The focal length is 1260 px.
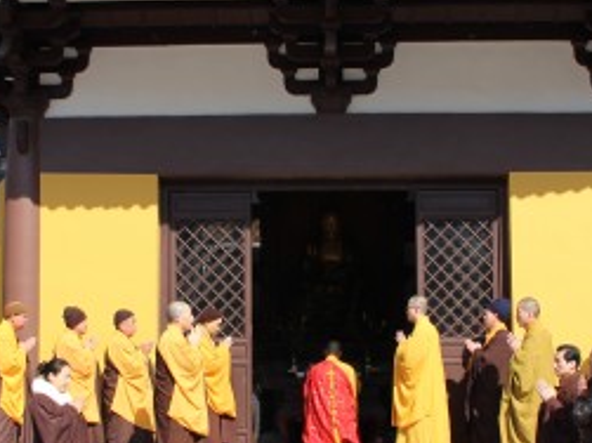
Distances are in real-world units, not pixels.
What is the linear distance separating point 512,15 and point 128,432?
5.15 metres

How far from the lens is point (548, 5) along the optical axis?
11.4 meters

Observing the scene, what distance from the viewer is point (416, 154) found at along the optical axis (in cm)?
1172

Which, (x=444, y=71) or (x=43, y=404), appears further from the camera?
(x=444, y=71)

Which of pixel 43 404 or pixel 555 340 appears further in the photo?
pixel 555 340

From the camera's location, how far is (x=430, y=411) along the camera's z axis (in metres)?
11.1

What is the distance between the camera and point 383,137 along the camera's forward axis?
1174 centimetres

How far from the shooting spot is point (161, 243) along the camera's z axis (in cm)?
1180

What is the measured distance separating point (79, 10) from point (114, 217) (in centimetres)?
190

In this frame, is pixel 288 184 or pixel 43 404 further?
pixel 288 184

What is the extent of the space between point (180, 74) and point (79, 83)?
96 centimetres

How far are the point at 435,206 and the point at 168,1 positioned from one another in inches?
122

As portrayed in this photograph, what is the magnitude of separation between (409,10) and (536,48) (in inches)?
50.8

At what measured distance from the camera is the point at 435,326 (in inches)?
460

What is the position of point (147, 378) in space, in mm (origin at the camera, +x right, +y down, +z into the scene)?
(-1353, 1428, 11432)

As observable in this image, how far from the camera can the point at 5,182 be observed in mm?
11748

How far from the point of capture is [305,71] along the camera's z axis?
1179 cm

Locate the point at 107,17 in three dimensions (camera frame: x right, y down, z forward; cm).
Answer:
(-171, -185, 1150)

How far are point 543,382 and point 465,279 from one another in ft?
7.16

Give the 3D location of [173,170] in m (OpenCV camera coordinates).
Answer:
(-1.14, -0.47, 11.75)

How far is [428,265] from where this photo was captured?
38.9 feet
